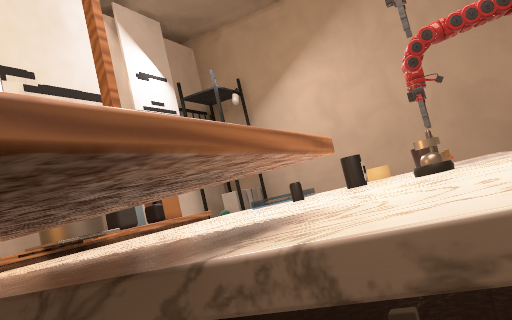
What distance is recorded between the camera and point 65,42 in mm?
3392

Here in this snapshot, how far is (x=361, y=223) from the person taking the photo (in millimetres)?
450

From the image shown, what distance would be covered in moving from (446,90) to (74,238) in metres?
3.554

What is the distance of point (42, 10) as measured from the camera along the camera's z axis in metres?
3.266

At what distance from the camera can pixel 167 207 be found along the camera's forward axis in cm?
339.7

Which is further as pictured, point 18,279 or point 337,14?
point 337,14

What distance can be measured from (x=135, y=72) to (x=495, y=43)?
335.3 centimetres

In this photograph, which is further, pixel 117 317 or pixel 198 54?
pixel 198 54

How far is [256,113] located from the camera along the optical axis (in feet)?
16.603

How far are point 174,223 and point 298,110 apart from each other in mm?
2155

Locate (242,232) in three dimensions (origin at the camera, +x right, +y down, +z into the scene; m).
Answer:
(-0.024, 0.128, 0.769)

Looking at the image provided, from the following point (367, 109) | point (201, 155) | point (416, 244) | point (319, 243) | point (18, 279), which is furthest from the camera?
point (367, 109)

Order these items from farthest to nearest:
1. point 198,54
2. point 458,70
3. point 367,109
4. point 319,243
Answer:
point 198,54, point 367,109, point 458,70, point 319,243

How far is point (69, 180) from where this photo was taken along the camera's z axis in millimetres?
438

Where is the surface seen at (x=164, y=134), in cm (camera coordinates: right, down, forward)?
(-8.5, -2.4, 40.7)

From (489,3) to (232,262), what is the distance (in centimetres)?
158.2

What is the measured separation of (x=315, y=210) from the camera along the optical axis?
939mm

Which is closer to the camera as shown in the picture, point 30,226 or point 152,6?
point 30,226

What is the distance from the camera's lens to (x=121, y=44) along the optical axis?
401.3cm

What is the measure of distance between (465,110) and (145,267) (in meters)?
4.229

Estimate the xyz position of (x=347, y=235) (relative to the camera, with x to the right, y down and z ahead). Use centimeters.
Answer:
(8.0, 6.6, 38.3)

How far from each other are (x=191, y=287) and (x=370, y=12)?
455.3 centimetres

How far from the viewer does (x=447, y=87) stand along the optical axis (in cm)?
420.0
